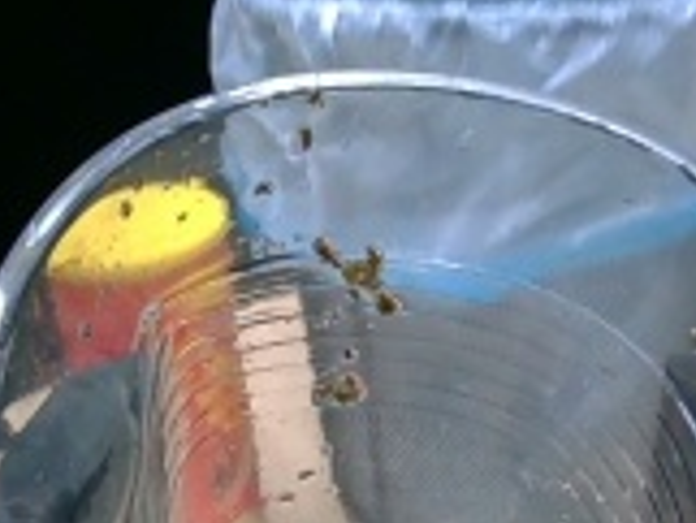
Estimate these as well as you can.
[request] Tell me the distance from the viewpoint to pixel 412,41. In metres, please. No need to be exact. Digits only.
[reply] 0.31
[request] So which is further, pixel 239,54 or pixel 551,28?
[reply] pixel 239,54
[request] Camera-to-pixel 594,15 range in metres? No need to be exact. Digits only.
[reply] 0.30
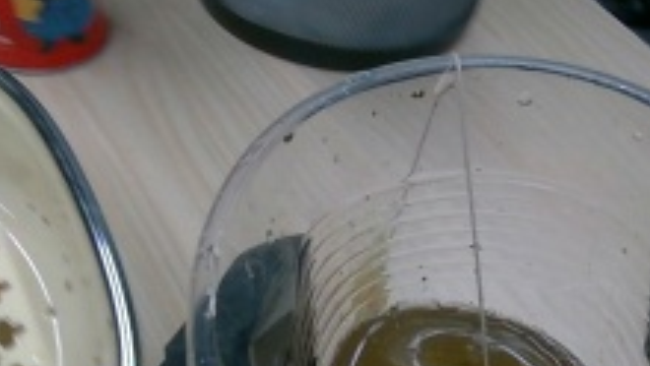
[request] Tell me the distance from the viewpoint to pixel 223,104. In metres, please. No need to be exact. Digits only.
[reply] 0.36
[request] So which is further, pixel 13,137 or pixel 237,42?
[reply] pixel 237,42
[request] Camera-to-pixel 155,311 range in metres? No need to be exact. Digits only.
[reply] 0.27
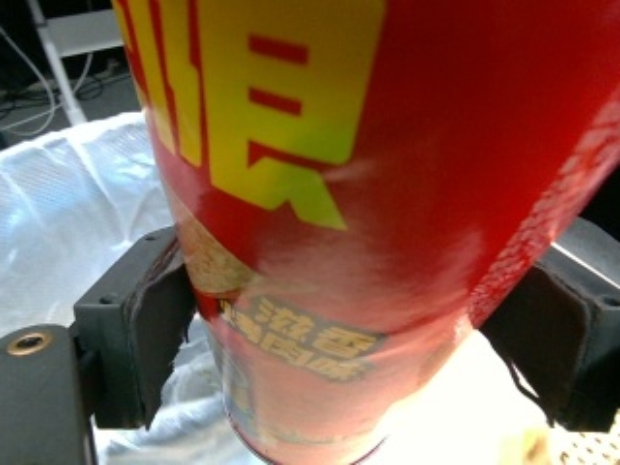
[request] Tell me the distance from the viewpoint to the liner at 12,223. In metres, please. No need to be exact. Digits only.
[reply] 0.28
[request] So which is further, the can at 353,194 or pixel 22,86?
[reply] pixel 22,86
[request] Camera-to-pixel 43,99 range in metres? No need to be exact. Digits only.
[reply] 1.86
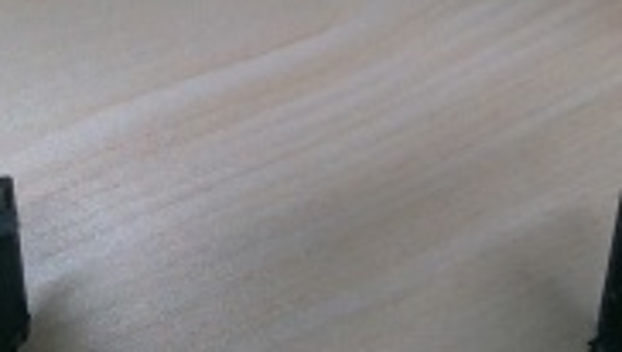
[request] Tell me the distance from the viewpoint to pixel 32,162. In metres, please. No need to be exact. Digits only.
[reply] 0.11
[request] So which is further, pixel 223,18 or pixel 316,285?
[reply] pixel 223,18
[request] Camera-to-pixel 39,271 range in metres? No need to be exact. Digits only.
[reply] 0.10
